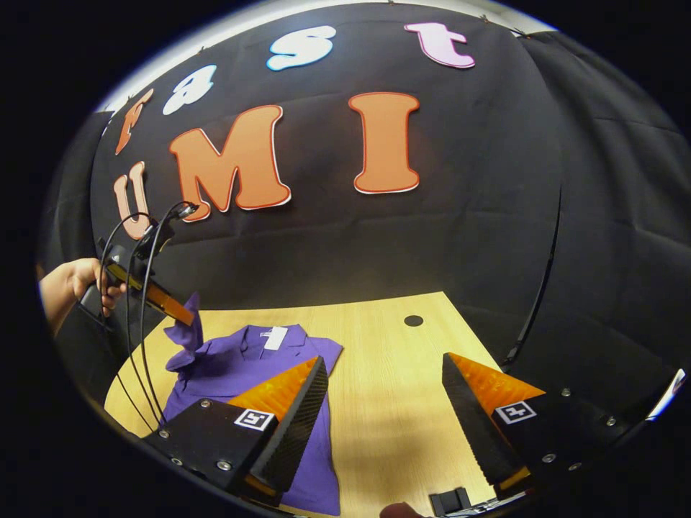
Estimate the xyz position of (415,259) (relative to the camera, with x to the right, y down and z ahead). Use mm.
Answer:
(202, 1, 646)

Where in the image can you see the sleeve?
(185,339)

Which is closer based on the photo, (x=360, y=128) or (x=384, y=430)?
(x=384, y=430)

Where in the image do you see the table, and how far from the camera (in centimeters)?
(381, 418), 30.8 centimeters

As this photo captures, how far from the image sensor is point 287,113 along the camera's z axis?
0.417 meters

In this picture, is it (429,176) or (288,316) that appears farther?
(288,316)

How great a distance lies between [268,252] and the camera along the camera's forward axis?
61.9cm

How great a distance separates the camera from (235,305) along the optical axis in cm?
73.9

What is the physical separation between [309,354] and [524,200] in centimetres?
74.1

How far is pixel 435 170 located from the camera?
0.498 metres

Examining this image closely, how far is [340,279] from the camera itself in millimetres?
681

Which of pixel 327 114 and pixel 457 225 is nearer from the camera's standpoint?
pixel 327 114

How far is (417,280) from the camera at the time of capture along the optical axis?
69.2cm

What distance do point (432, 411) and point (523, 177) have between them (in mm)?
684

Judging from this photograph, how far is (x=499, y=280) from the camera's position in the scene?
62.3 centimetres

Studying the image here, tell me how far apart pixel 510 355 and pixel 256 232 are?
114.7 cm

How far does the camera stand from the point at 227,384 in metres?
0.395

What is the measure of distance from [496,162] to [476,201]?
0.462ft

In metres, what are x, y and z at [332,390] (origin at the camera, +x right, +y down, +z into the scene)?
(-0.036, 0.296, 0.395)
